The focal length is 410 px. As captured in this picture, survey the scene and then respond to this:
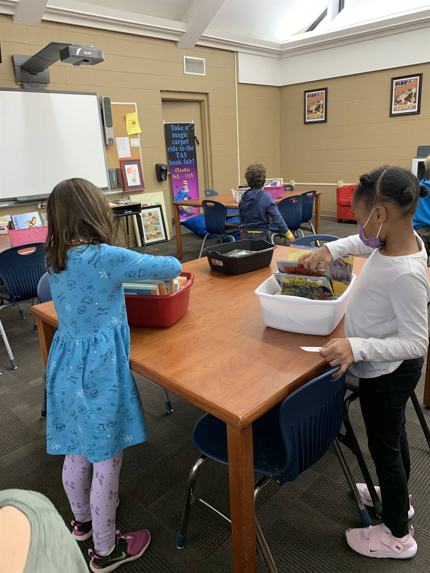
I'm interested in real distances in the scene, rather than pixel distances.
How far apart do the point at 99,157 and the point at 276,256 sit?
12.7 feet

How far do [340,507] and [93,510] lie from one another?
88cm

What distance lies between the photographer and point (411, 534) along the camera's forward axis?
1354mm

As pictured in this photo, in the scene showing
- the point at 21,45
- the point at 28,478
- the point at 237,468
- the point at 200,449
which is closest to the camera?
the point at 237,468

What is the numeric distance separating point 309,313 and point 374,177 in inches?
17.1

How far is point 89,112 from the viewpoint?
5.12 meters

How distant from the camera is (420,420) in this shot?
173 centimetres

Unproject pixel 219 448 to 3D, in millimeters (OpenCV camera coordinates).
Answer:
(12, 490, 1250)

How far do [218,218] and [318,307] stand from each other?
10.4 feet

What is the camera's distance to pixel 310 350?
1.21m

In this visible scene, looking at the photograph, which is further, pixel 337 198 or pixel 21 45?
pixel 337 198

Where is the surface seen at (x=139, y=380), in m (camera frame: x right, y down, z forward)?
(-0.46, 0.57, 2.53)

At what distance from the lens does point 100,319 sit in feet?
4.04

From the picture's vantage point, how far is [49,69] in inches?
187

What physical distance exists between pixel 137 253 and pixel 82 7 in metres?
4.89

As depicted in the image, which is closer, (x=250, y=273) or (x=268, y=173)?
(x=250, y=273)

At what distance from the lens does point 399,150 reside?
6582mm

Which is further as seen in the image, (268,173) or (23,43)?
(268,173)

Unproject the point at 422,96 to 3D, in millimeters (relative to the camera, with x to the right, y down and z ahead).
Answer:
(3078, -2817, 6148)

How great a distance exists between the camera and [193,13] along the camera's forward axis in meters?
5.50

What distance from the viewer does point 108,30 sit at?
5.12 m

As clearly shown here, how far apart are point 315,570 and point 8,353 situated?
2370 mm

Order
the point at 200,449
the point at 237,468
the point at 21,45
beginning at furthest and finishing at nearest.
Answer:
1. the point at 21,45
2. the point at 200,449
3. the point at 237,468
